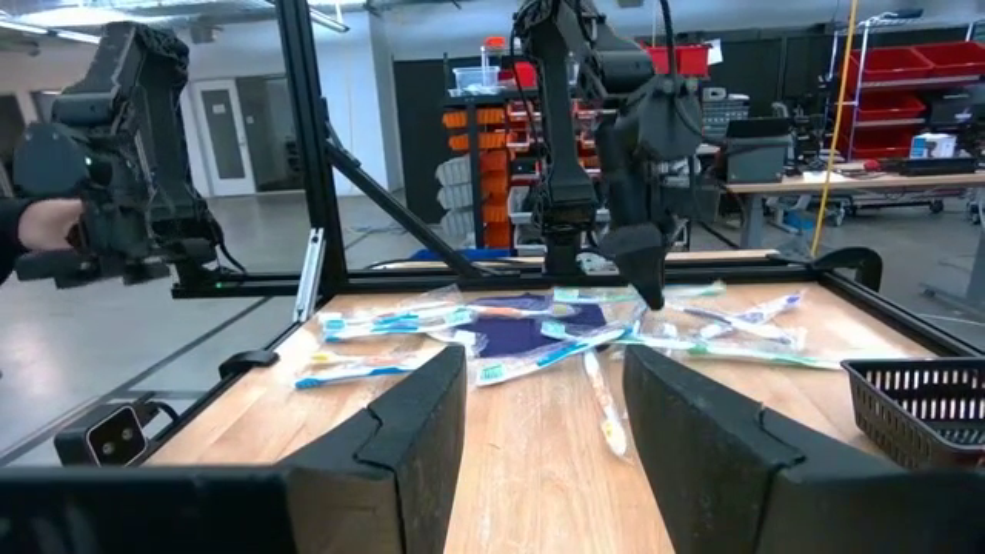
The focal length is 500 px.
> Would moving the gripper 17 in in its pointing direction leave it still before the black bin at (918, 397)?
no
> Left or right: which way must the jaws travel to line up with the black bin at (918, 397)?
From what I can see, right.
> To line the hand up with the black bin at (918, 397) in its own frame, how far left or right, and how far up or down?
Shift 12.5 in to the right and 6.5 in down.
